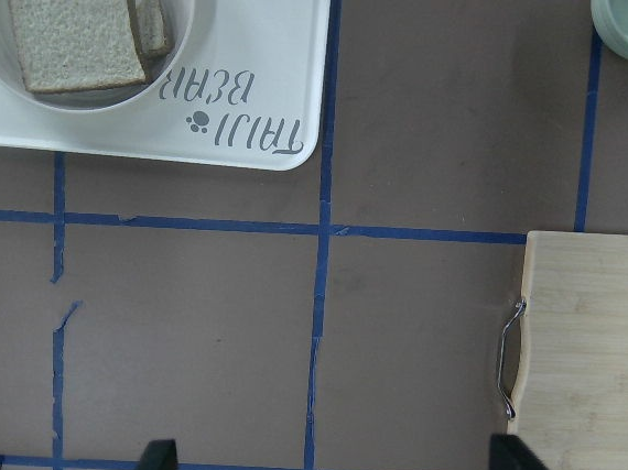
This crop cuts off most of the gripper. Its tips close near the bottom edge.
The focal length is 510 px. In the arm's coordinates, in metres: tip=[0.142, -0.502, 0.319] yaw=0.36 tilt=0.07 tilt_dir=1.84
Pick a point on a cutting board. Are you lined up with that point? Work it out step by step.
Cutting board: pixel (577, 393)
Where the gripper would land: (304, 311)
Gap right in the picture ≈ 0.252 m
Gap up in the picture ≈ -0.082 m
Picture right, in the arm's axes = (cos(yaw), sin(yaw)) = (cos(0.36), sin(0.36)) = (0.936, 0.352)
Picture up, in the arm's axes = (-sin(yaw), cos(yaw)) = (-0.352, 0.936)
Move = gap right * picture right + gap up * picture up = 0.252 * (0.936, 0.352) + (-0.082) * (-0.352, 0.936) = (0.265, 0.012) m
New position = tip + move = (0.142, -0.502) + (0.265, 0.012) = (0.407, -0.490) m
Distance to move = sqrt(0.265^2 + 0.012^2) = 0.265 m
Lined up (within 0.02 m)? 0.265 >= 0.02, so no
